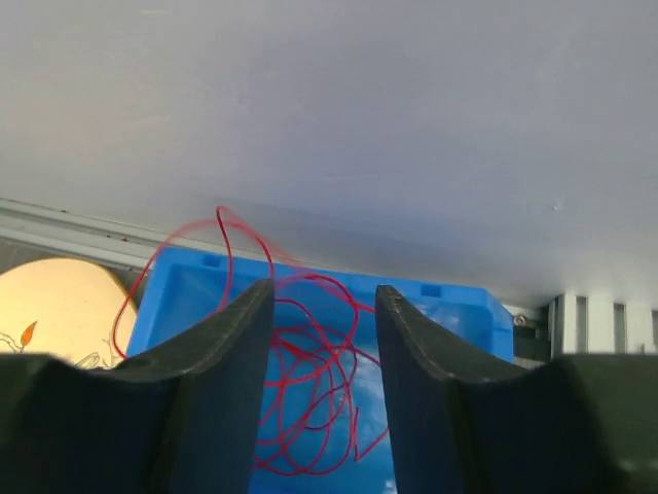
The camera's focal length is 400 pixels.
### For this photo, is point x=67, y=300 or point x=626, y=135 closer to the camera?
point x=626, y=135

### Is it point x=30, y=34 or point x=635, y=75 that's farther from the camera?
point x=30, y=34

### Please identify which of point x=505, y=199 and point x=211, y=61 is nearest the camera.
point x=211, y=61

### What is the distance between the camera and point x=481, y=82, in cm? No need to be exact.
16cm

